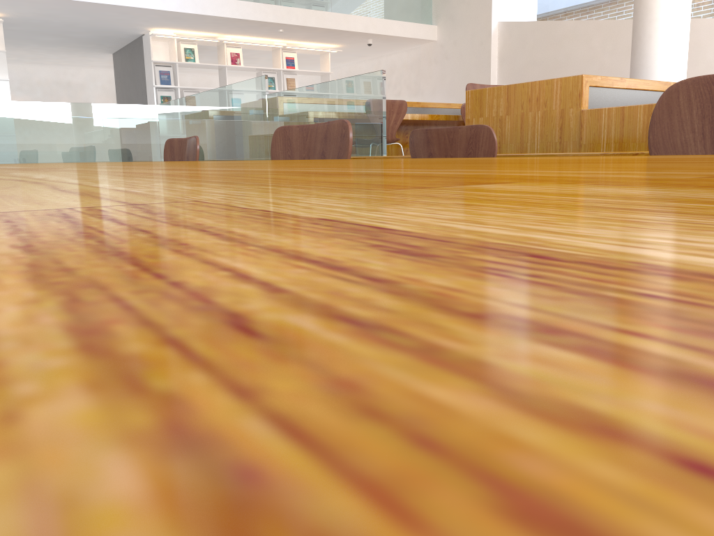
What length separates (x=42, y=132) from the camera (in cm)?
261

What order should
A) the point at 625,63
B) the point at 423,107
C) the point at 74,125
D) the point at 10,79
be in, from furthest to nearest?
1. the point at 10,79
2. the point at 625,63
3. the point at 423,107
4. the point at 74,125

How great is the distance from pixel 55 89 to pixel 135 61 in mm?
3355

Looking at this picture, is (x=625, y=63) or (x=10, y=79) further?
(x=10, y=79)

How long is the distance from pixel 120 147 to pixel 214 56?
8.54m

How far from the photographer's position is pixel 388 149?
5.71 m

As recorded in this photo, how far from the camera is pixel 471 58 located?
29.5ft

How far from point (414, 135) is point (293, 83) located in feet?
26.7

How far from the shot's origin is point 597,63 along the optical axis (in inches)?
293

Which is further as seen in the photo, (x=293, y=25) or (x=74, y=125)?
(x=293, y=25)

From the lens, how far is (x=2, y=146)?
253cm

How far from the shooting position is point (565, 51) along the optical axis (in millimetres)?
7791

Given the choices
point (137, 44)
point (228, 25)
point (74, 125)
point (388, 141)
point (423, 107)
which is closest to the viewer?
point (74, 125)

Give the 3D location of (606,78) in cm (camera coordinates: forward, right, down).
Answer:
(288, 117, -88)

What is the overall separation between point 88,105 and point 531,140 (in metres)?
5.73

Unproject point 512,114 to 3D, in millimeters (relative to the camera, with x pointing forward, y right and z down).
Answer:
(3158, 792, -782)

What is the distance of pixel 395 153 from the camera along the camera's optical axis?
576cm

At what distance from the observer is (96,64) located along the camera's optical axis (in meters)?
11.2

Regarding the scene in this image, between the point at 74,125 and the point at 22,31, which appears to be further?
the point at 22,31

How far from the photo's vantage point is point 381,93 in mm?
3724

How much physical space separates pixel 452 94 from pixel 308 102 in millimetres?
5444

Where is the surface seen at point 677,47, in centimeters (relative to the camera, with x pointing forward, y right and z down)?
(492, 255, -175)

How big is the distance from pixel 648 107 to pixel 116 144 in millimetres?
2305
